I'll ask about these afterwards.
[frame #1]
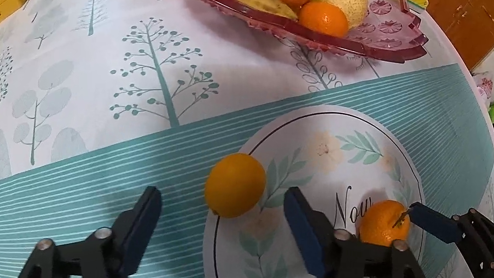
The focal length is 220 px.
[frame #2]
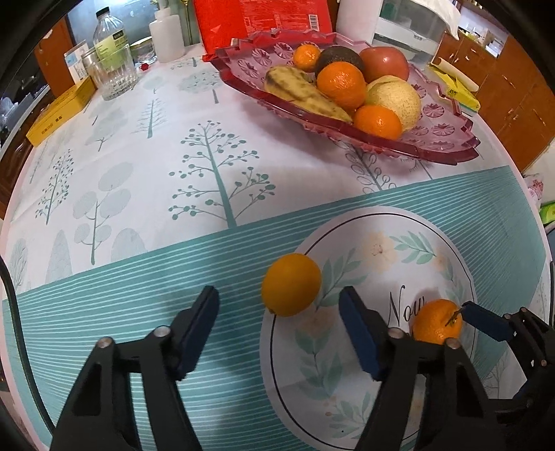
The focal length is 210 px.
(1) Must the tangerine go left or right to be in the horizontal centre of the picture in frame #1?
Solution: left
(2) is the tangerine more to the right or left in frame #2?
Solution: right
